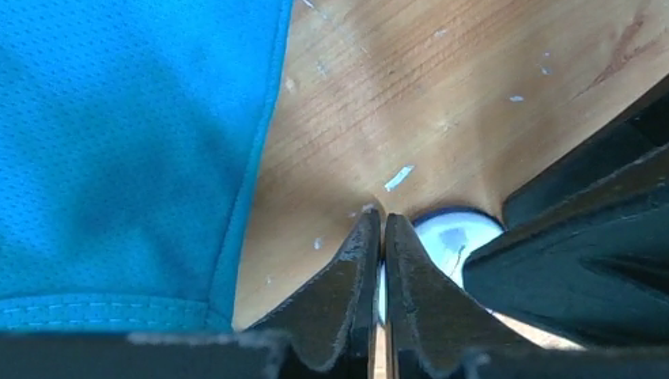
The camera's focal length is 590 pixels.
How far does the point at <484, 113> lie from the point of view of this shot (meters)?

0.151 m

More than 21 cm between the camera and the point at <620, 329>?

no

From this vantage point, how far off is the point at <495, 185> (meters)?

0.160 m

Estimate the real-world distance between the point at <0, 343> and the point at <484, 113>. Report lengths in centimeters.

13.1 cm

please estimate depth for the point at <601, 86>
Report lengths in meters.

0.158 m

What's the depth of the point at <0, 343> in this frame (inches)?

1.5 in

